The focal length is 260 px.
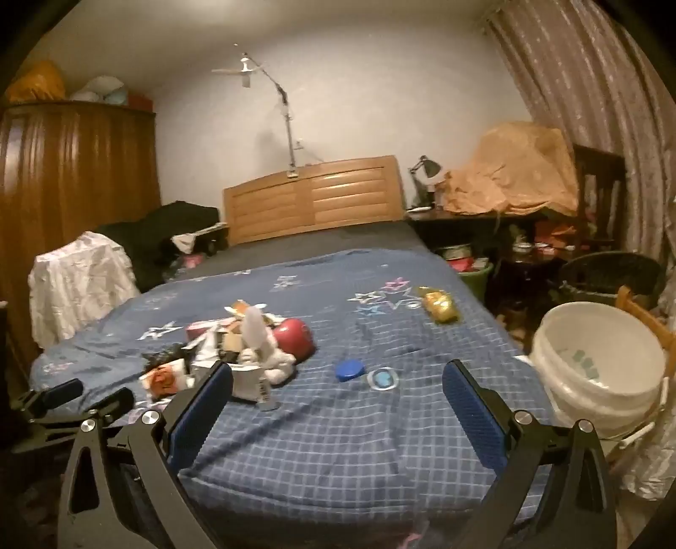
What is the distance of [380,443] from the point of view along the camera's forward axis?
225 millimetres

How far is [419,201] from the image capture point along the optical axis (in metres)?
1.93

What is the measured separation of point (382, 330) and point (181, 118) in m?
2.99

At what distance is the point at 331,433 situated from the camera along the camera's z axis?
253 millimetres

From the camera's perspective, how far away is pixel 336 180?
6.517 feet

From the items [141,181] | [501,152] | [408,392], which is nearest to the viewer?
[408,392]

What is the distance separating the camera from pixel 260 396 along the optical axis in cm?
31.1

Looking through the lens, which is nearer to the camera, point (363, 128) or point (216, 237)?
point (363, 128)

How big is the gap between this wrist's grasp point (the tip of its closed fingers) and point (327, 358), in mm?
306

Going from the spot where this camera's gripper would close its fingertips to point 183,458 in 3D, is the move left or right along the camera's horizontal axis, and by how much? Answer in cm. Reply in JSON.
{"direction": "left", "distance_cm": 5.3}

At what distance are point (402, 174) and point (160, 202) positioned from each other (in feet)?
8.03

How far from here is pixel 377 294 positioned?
26.73 inches

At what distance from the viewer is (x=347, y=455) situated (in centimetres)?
22.1

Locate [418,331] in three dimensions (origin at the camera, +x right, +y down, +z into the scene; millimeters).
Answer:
(144, 79, 446)

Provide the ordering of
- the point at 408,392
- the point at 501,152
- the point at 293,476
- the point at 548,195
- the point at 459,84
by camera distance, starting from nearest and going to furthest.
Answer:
the point at 293,476
the point at 408,392
the point at 548,195
the point at 501,152
the point at 459,84

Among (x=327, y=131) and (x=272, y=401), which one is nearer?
(x=272, y=401)

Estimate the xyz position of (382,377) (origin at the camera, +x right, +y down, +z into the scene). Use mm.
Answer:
(59, 119, 326)

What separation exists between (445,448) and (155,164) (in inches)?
125.83

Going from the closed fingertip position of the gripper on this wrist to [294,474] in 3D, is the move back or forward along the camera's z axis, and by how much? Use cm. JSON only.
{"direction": "forward", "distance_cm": 7.7}

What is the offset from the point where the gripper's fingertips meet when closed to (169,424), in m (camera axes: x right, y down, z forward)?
(-0.057, 0.009, -0.065)

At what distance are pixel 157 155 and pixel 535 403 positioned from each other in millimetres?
3351

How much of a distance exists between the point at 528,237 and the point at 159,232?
9.118 ft

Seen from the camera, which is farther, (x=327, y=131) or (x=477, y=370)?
(x=327, y=131)

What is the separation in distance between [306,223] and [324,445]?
1981 mm

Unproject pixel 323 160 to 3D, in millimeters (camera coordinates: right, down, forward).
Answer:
(-113, -1051, 1981)

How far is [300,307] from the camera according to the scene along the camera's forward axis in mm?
688

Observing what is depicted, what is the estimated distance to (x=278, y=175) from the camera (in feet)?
6.72
